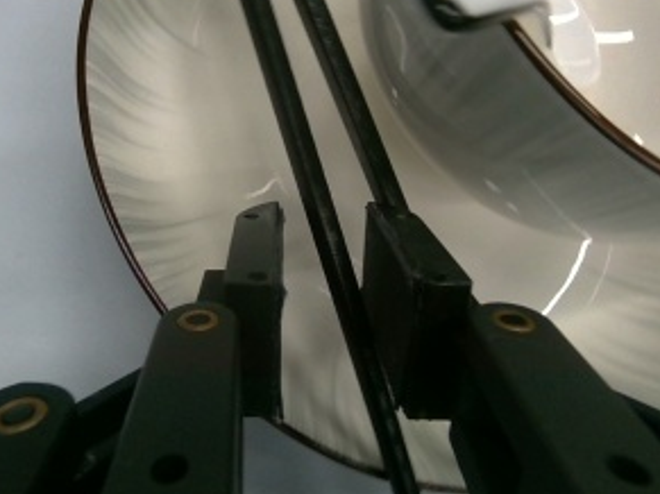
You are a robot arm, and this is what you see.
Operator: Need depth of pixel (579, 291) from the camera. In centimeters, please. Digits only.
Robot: 15.3
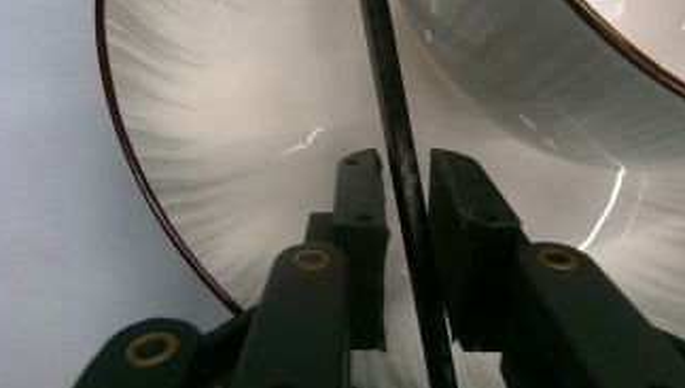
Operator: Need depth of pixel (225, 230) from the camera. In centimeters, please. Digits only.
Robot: 9.9
